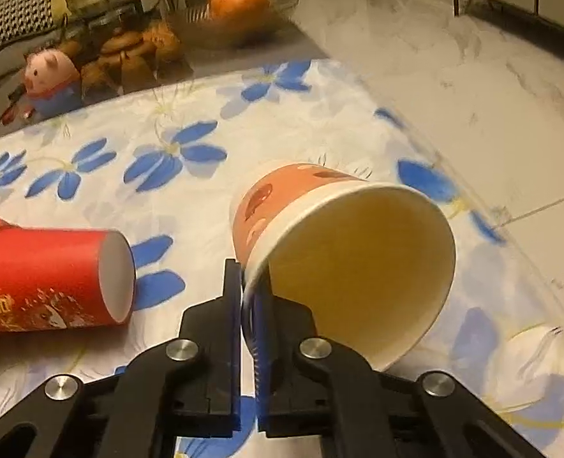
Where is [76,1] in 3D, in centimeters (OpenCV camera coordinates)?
(-42.1, -46.1, 63.3)

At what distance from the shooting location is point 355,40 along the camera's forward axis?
162.2cm

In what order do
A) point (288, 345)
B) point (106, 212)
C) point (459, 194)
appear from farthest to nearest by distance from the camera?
1. point (106, 212)
2. point (459, 194)
3. point (288, 345)

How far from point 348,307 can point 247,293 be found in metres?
0.058

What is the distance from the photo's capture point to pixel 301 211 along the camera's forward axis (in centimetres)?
10.8

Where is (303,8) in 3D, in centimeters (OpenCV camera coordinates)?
(16.3, -140.6, 225.8)

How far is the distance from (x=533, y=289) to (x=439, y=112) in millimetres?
997

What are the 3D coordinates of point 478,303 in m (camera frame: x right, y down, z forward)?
(0.099, 0.040, 0.180)

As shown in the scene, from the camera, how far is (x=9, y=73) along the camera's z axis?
1062mm

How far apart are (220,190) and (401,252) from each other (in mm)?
173

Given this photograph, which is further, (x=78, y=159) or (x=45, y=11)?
(x=45, y=11)

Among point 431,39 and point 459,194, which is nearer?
point 459,194

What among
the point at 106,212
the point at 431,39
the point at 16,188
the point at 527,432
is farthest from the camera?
the point at 431,39

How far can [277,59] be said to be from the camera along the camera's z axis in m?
0.478

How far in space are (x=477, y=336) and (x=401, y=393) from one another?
11.6cm

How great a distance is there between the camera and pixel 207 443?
0.151 meters

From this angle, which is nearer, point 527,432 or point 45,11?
point 527,432

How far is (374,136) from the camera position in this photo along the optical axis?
0.301m

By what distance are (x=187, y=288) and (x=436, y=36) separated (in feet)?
5.796

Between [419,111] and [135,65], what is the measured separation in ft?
2.851

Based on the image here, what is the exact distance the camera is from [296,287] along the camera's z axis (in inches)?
5.91

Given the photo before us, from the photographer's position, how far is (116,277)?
194mm

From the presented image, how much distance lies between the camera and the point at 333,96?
14.42 inches
